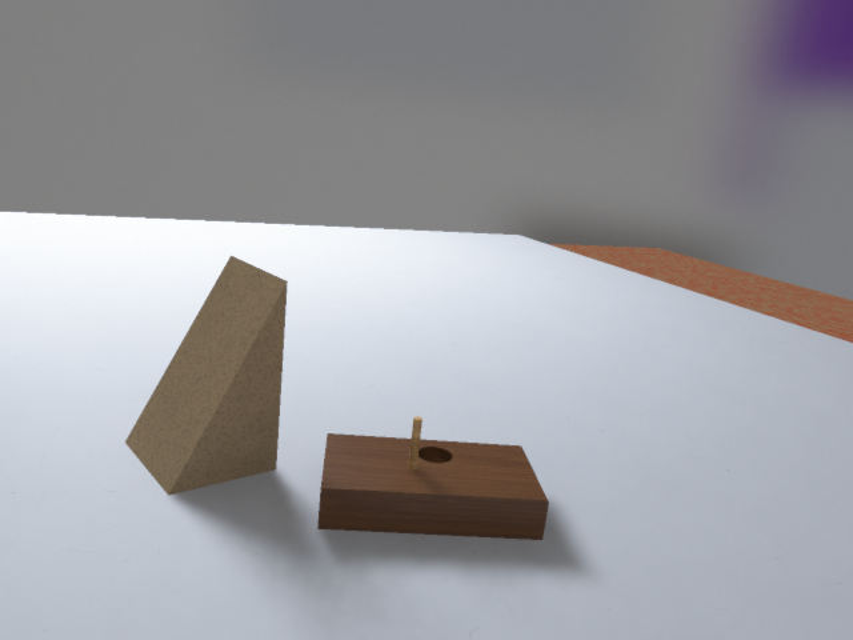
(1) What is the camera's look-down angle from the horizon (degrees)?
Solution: Around 15 degrees.
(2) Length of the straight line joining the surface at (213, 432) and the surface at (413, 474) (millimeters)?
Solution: Around 92 millimetres.
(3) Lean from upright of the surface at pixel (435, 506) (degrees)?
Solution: Around 0 degrees.
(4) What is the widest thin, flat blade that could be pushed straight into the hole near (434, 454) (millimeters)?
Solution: Around 18 millimetres.
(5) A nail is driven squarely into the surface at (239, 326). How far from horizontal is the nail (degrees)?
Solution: Around 29 degrees.
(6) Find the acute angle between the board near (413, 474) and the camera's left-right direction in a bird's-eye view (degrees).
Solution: Around 5 degrees.
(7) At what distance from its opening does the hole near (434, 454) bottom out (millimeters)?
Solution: Around 5 millimetres.
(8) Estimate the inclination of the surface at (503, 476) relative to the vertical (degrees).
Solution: Around 90 degrees.
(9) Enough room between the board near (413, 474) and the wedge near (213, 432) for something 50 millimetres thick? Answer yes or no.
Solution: No.
